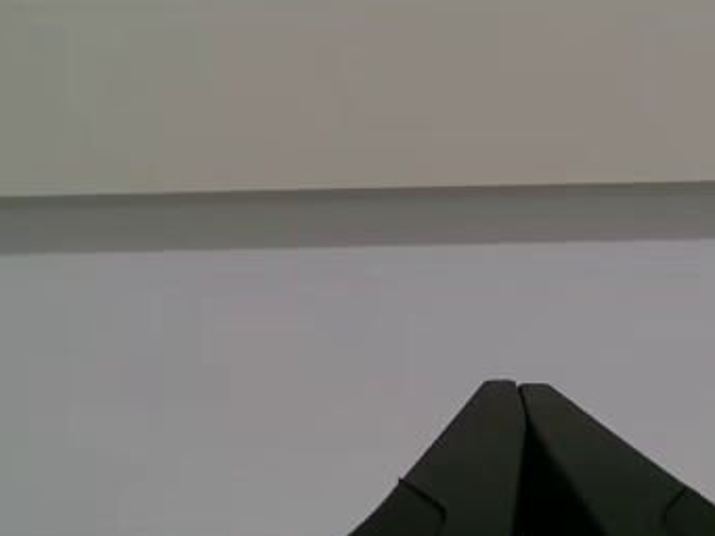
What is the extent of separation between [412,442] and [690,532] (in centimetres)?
49.4

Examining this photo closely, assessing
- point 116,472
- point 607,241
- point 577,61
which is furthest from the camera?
point 116,472

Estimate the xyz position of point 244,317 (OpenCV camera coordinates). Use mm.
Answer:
(-71, 32, 532)

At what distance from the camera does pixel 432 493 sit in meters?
0.07

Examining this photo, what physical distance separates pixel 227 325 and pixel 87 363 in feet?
0.32

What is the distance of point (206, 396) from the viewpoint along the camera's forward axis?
0.55 meters

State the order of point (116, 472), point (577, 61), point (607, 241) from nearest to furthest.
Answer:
point (577, 61) → point (607, 241) → point (116, 472)

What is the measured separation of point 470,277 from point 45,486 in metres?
0.33

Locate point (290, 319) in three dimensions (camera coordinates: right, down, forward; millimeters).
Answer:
(-42, 33, 529)

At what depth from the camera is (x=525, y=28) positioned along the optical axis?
412 millimetres

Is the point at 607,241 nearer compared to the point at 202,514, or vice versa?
the point at 607,241

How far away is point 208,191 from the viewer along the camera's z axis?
50.8cm

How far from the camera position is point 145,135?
453 mm

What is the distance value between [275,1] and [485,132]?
12.7cm

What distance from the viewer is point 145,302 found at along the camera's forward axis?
53.6 centimetres

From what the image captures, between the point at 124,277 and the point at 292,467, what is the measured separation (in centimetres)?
16.9

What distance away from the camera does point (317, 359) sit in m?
0.54

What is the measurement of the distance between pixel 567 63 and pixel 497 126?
0.159 ft

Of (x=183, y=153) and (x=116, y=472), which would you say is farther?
(x=116, y=472)

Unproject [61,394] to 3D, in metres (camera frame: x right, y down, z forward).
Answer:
(-0.195, 0.084, 0.563)

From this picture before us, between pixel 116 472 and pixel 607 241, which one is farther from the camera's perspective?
pixel 116 472

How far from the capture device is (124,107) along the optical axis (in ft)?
1.47

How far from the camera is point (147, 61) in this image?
1.440ft
